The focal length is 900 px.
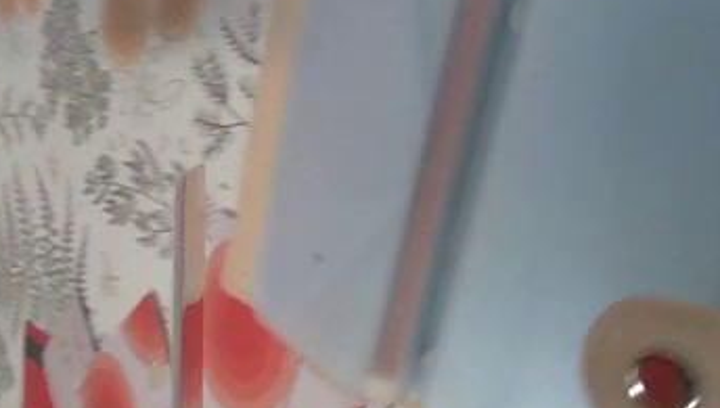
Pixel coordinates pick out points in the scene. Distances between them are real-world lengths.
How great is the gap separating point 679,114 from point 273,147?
110 millimetres

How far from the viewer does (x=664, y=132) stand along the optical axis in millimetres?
153

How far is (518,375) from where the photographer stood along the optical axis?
0.573 ft

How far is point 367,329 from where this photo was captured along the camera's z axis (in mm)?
201

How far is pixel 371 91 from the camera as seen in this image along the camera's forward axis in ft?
0.658

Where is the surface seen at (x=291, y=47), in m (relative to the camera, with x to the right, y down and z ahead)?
(-0.018, -0.039, 0.229)

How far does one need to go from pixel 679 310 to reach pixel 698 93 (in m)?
0.036

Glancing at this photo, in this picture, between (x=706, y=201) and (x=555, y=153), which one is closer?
(x=706, y=201)

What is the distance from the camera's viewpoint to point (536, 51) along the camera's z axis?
0.172 m

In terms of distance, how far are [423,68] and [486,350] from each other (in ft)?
0.188

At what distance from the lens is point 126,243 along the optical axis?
0.327 m

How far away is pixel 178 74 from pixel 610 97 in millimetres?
169

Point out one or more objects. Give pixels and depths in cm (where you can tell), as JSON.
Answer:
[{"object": "red snap", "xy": [662, 386], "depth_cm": 13.1}, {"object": "credit card", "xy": [185, 375]}]

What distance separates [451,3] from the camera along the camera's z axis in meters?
0.183

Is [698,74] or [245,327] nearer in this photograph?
[698,74]

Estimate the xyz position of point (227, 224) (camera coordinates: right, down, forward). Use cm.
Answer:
(-4.1, 0.6, 27.2)

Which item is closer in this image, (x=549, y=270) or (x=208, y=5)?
(x=549, y=270)

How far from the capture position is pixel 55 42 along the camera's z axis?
38.2 cm
